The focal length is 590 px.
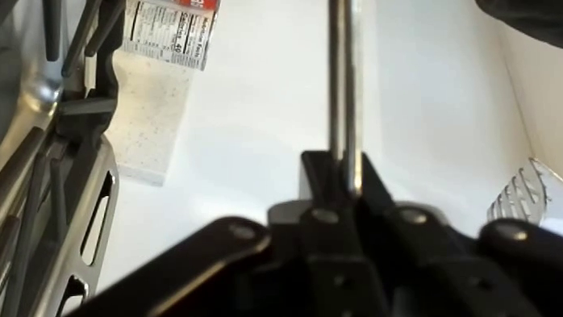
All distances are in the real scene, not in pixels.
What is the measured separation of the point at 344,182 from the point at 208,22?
1.368 ft

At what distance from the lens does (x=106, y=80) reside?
471 mm

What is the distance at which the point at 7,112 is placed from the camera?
33.5 cm

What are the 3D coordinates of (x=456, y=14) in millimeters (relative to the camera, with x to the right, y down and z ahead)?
(257, -214, 892)

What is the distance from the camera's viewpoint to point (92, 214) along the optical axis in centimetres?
46.2

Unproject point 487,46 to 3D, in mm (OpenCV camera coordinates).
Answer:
(289, -160, 862)

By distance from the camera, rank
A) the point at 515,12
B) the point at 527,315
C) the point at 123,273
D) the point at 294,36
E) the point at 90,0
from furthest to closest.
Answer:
1. the point at 294,36
2. the point at 123,273
3. the point at 515,12
4. the point at 90,0
5. the point at 527,315

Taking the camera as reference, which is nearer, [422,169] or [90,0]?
[90,0]

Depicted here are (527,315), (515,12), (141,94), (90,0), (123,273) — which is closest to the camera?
(527,315)

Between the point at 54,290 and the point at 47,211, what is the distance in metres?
0.06

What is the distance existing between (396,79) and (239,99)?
21.8cm

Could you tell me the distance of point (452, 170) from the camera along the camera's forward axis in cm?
70.2

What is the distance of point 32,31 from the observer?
36.9 cm

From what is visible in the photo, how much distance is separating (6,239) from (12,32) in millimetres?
123

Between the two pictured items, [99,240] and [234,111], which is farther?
[234,111]

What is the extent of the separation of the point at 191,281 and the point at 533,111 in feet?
2.40

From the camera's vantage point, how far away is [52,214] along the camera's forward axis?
15.26 inches

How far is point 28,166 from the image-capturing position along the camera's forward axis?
322 millimetres

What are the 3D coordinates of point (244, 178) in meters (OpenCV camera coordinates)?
(-0.039, 0.020, 0.614)

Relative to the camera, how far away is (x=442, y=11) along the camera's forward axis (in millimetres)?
886

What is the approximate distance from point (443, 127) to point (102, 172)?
43.1cm

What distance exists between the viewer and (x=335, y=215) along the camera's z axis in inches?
5.02

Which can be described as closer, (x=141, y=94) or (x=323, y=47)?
(x=141, y=94)
